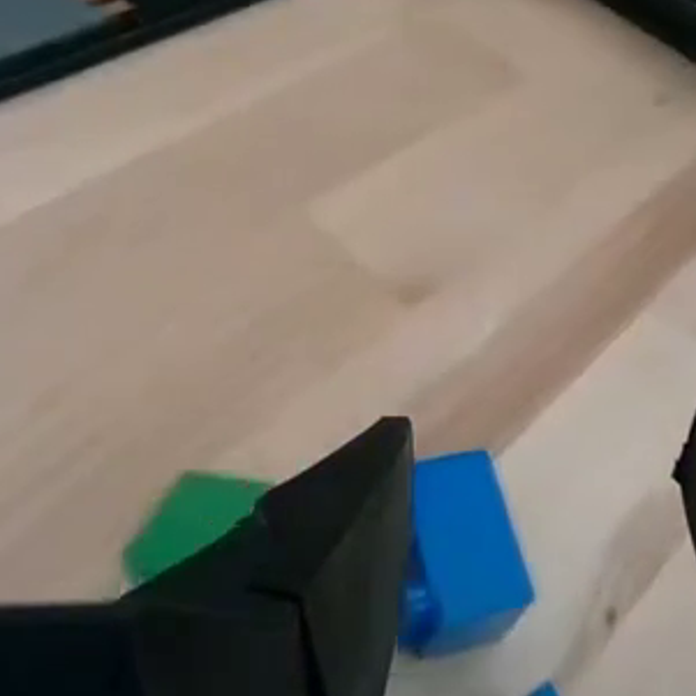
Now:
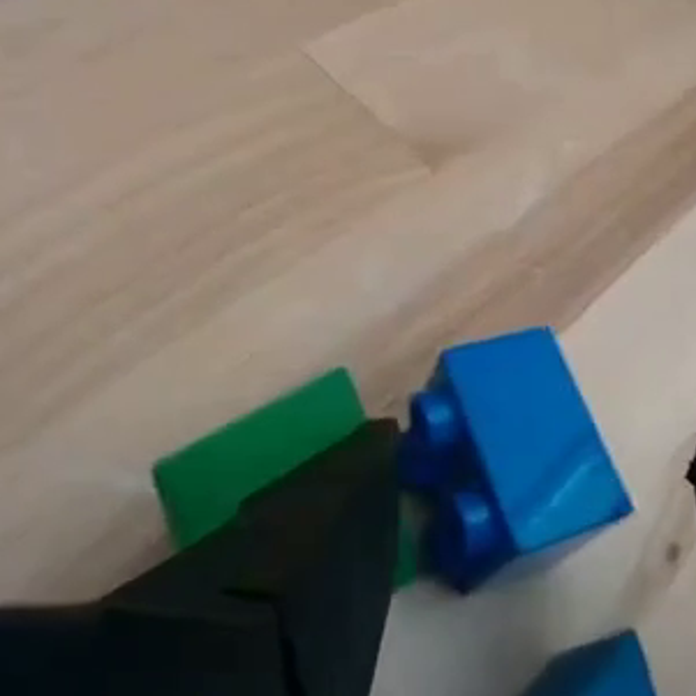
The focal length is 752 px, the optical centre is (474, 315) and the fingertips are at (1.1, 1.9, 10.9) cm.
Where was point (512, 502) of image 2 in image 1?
[444, 588]
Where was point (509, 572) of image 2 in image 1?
[454, 642]
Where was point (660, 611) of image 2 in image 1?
[595, 668]
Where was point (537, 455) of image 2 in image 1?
[467, 554]
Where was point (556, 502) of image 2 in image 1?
[480, 589]
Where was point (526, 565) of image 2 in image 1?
[467, 638]
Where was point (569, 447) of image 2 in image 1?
[494, 548]
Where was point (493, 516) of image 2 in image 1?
[429, 598]
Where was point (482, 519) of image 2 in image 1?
[421, 599]
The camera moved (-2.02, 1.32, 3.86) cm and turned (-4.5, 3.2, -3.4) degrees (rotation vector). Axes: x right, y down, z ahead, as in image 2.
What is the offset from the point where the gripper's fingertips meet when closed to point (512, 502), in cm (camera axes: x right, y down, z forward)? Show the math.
Match in image 1: (444, 588)
Lens distortion: small
With the camera's turn undone = (444, 588) rotated by (4.5, -3.2, 3.4) degrees = (389, 520)
Parallax in x = 389 - 512 = -123 px
Pixels from centre = 389 - 474 = -85 px
Depth = (focal length * move right - pixels from centre * move ahead) / parallax = (752 * (-2.02) - (-85) * 3.86) / (-123) = (-1519.04 - (-328.1)) / (-123) = -1190.94 / (-123) = 9.7 cm
Right of the camera = (x - centre x) * depth / focal length = (512 - 474) * 9.7 / 752 = 0.5 cm
Down from the camera = (y - centre y) * depth / focal length = (502 - 315) * 9.7 / 752 = 2.4 cm
Offset = (right, down, depth) - fingertips = (0.5, 2.4, 9.7) - (1.1, 1.9, 10.9) = (-0.6, 0.5, -1.2) cm
Would closing now pinch that exact spot? yes
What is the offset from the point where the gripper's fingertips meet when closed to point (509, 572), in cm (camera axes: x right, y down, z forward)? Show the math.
Match in image 1: (454, 642)
Lens distortion: small
With the camera's turn undone = (454, 642) rotated by (4.5, -3.2, 3.4) degrees = (396, 572)
Parallax in x = 396 - 509 = -113 px
Pixels from centre = 396 - 474 = -78 px
Depth = (focal length * move right - pixels from centre * move ahead) / parallax = (752 * (-2.02) - (-78) * 3.86) / (-113) = (-1519.04 - (-301.08)) / (-113) = -1217.96 / (-113) = 10.8 cm
Right of the camera = (x - centre x) * depth / focal length = (509 - 474) * 10.8 / 752 = 0.5 cm
Down from the camera = (y - centre y) * depth / focal length = (572 - 315) * 10.8 / 752 = 3.7 cm
Offset = (right, down, depth) - fingertips = (0.5, 3.7, 10.8) - (1.1, 1.9, 10.9) = (-0.6, 1.8, -0.1) cm
Would closing now pinch that exact spot? maybe
